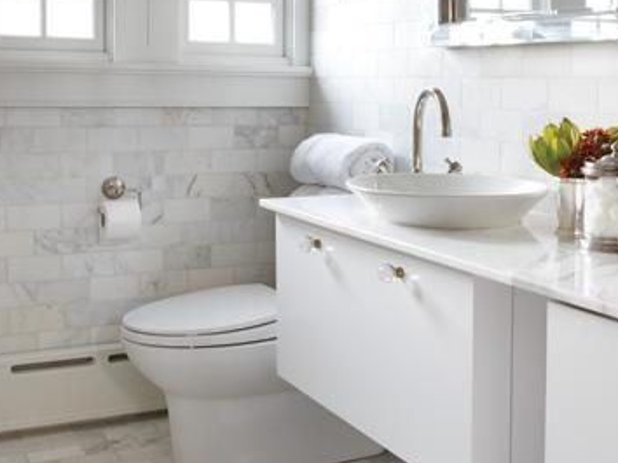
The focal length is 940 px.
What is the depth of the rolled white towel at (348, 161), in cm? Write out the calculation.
Edge pixels: (290, 158), (394, 166)
Physical size ≈ 33.9 cm
Size in pixels = √((394 - 290)² + (166 - 158)²) = 104 px
Distance = focal length × physical size / size in pixels = 940 × 33.9 / 104 = 306.4 cm
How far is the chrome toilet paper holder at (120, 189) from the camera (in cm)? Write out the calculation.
Edge pixels: (100, 189), (139, 191)
Physical size ≈ 13.8 cm
Size in pixels = √((139 - 100)² + (191 - 189)²) = 39 px
Distance = focal length × physical size / size in pixels = 940 × 13.8 / 39 = 332.6 cm
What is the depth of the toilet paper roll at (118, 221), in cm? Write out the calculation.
Edge pixels: (123, 195), (123, 241)
Physical size ≈ 15.4 cm
Size in pixels = 241 - 195 = 46 px
Distance = focal length × physical size / size in pixels = 940 × 15.4 / 46 = 314.7 cm
